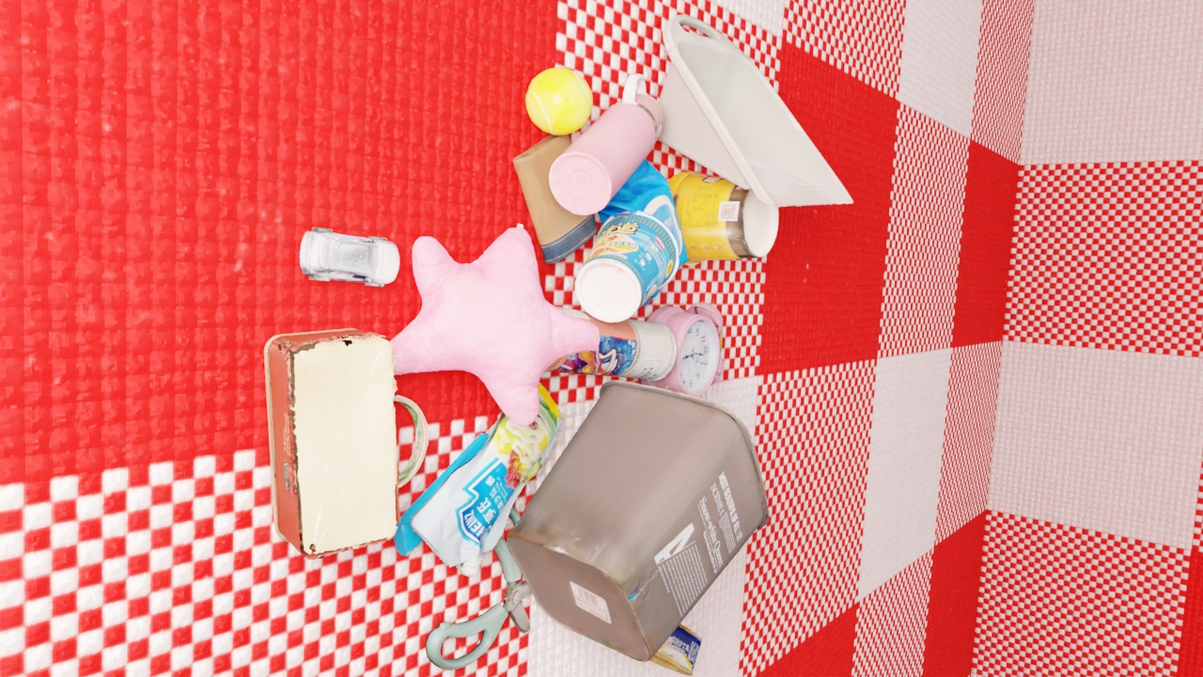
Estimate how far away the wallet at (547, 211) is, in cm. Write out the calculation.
Edge pixels: (538, 142), (574, 252)
Real size across the line of sight ≈ 11.9 cm
Apparent size = sqrt((574 - 538)^2 + (252 - 142)^2) = 116 px
Focal length ≈ 860 px
Depth = focal length * real size / apparent size = 860 * 11.9 / 116 = 88.2 cm
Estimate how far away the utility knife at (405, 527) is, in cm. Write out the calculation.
Edge pixels: (491, 429), (406, 556)
Real size across the line of sight ≈ 14.6 cm
Apparent size = sqrt((491 - 406)^2 + (556 - 429)^2) = 153 px
Depth = focal length * real size / apparent size = 860 * 14.6 / 153 = 82.1 cm
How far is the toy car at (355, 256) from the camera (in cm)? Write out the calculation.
Edge pixels: (299, 252), (399, 262)
Real size across the line of sight ≈ 8.2 cm
Apparent size = sqrt((399 - 299)^2 + (262 - 252)^2) = 100 px
Depth = focal length * real size / apparent size = 860 * 8.2 / 100 = 70.5 cm
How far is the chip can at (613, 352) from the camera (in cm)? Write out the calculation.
Edge pixels: (558, 361), (669, 373)
Real size across the line of sight ≈ 12.2 cm
Apparent size = sqrt((669 - 558)^2 + (373 - 361)^2) = 112 px
Depth = focal length * real size / apparent size = 860 * 12.2 / 112 = 93.7 cm
